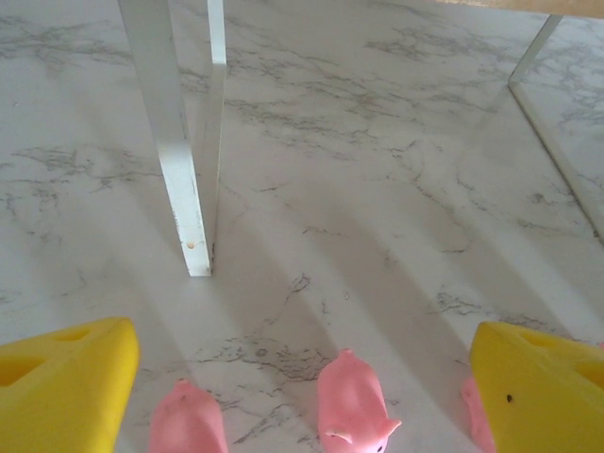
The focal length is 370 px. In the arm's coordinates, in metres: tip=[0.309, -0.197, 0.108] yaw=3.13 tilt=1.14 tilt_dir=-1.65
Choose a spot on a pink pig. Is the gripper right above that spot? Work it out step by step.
Pink pig: at (351, 406)
Spot straight below the gripper: (272, 406)
Offset right in the image ≈ 0.031 m
Offset up in the image ≈ -0.003 m
Image right, in the arm's axes = (cos(yaw), sin(yaw)) = (cos(3.13), sin(3.13)) = (-1.000, 0.012)
Image up, in the arm's axes = (-sin(yaw), cos(yaw)) = (-0.012, -1.000)
Move = offset right × image right + offset up × image up = 0.031 × (-1.000, 0.012) + (-0.003) × (-0.012, -1.000) = (-0.031, 0.003) m
New position = tip + move = (0.309, -0.197) + (-0.031, 0.003) = (0.278, -0.194) m
Length of the move = √((-0.031)² + 0.003²) = 0.031 m
Lined up (within 0.02 m)? 0.031 ≥ 0.02, so no
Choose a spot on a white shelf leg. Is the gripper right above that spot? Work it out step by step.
White shelf leg: at (180, 160)
Spot straight below the gripper: (272, 406)
Offset right in the image ≈ -0.046 m
Offset up in the image ≈ 0.065 m
Image right, in the arm's axes = (cos(yaw), sin(yaw)) = (cos(3.13), sin(3.13)) = (-1.000, 0.012)
Image up, in the arm's axes = (-sin(yaw), cos(yaw)) = (-0.012, -1.000)
Move = offset right × image right + offset up × image up = -0.046 × (-1.000, 0.012) + 0.065 × (-0.012, -1.000) = (0.045, -0.066) m
New position = tip + move = (0.309, -0.197) + (0.045, -0.066) = (0.354, -0.263) m
Length of the move = √(0.045² + (-0.066)²) = 0.080 m
Lined up (within 0.02 m)? 0.080 ≥ 0.02, so no
